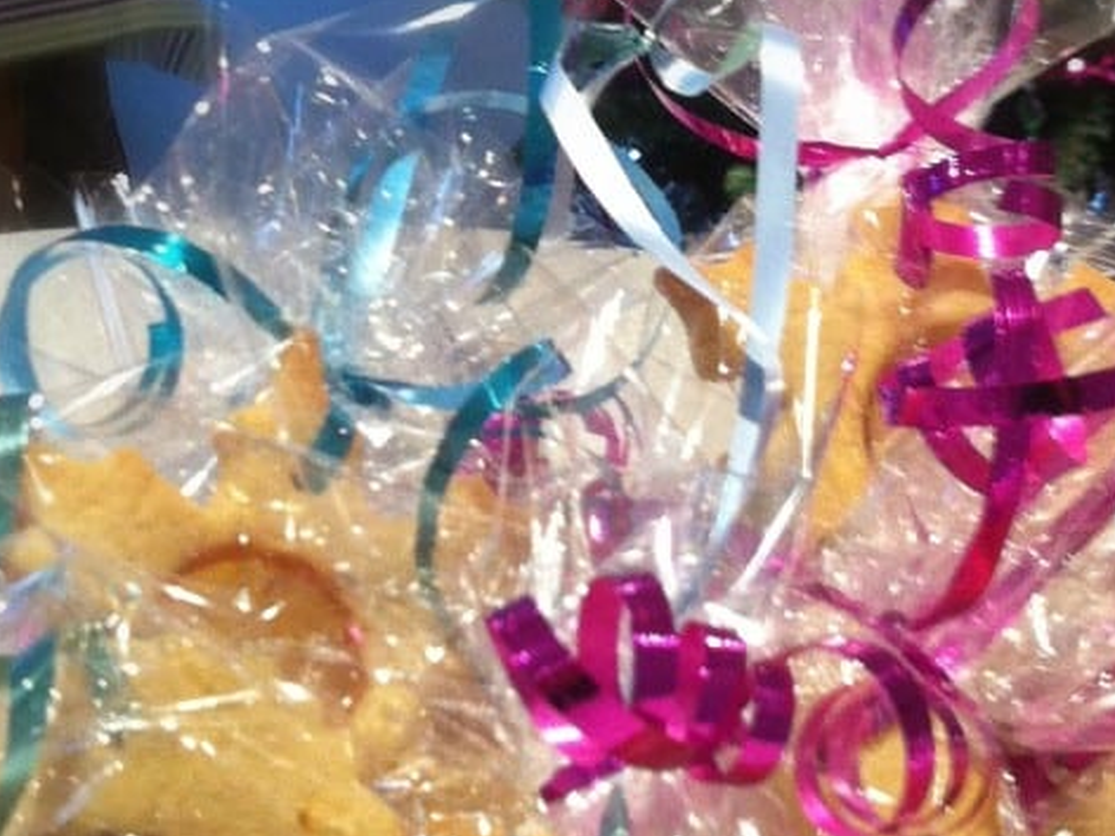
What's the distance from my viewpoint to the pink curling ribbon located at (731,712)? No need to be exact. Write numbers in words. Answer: Three hundred twenty millimetres
